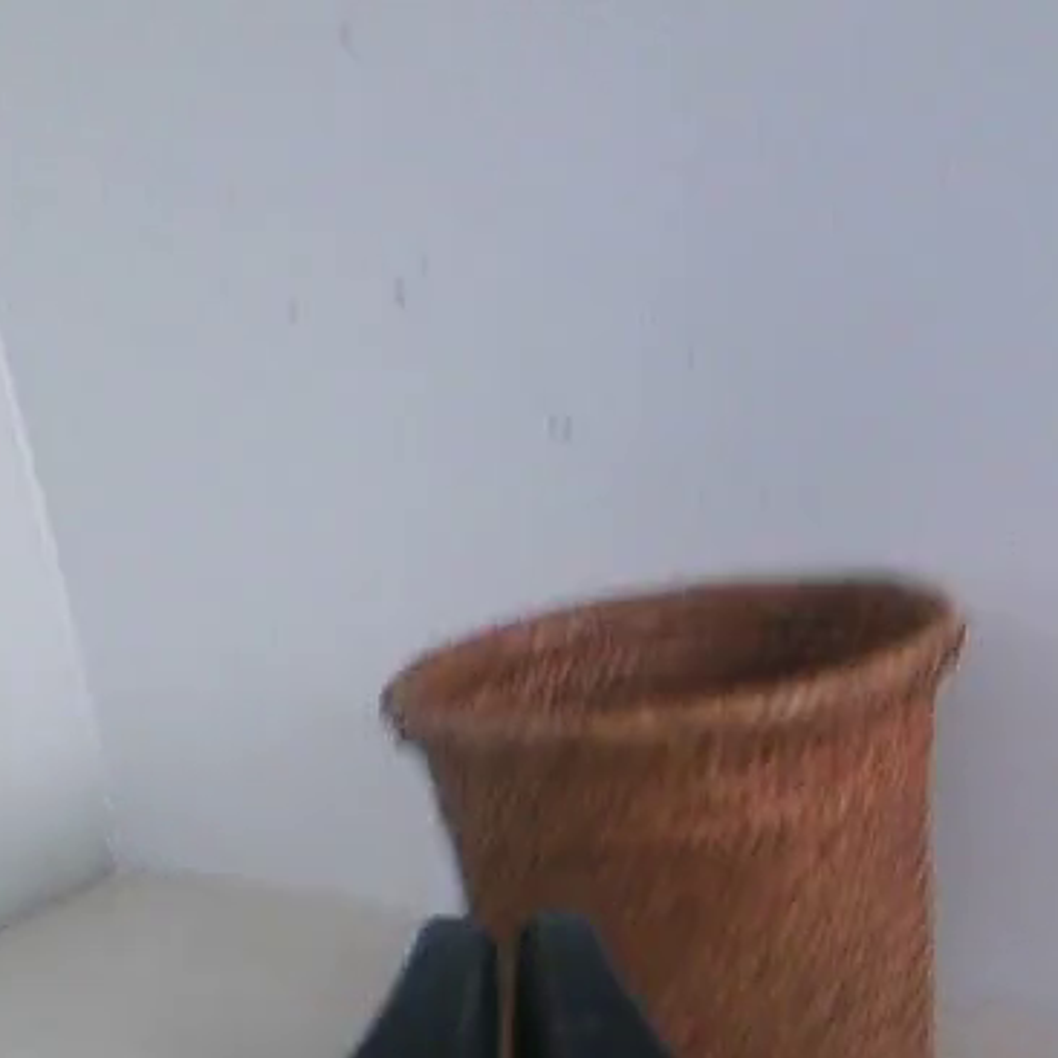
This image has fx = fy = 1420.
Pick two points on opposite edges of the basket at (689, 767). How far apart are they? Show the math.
Real span: about 19.8 cm
Edges: (465, 885), (930, 915)
Span in pixels = sqrt((930 - 465)^2 + (915 - 885)^2) = 466 px
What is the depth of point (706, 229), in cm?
74.1
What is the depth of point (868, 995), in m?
0.58
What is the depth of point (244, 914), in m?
1.14
